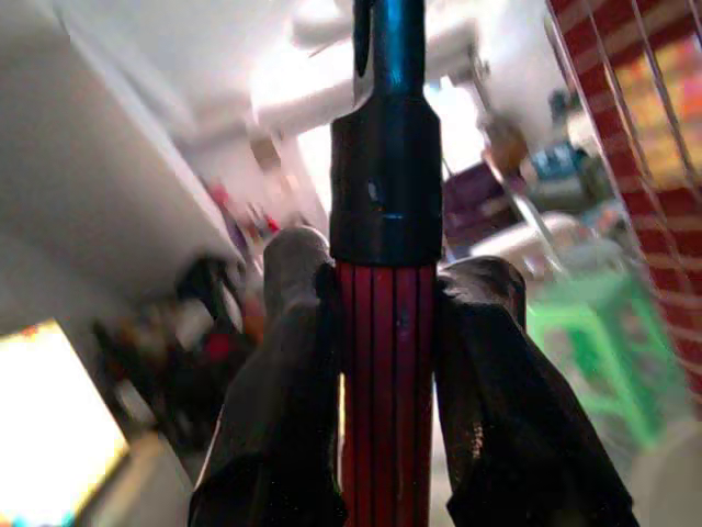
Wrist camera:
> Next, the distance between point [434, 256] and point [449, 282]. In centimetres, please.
0.8 cm.
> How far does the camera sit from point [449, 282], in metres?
0.090 m.
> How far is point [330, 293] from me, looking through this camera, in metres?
0.084 m.
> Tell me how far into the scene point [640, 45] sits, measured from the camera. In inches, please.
17.6 in.
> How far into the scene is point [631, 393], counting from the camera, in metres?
1.148 m.
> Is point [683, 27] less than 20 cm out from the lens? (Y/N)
N.
